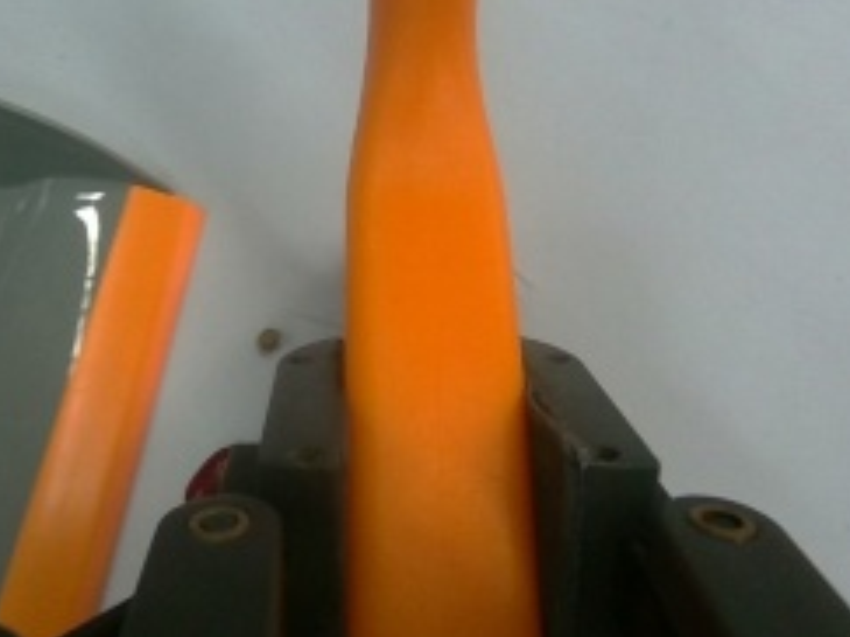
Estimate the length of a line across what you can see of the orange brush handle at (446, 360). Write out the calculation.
True span ~ 2.1 cm
Edge pixels: (348, 360), (519, 360)
Span in the image = 519 - 348 = 171 px
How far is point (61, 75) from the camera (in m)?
0.186
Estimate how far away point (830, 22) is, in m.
0.202
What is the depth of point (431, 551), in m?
0.083
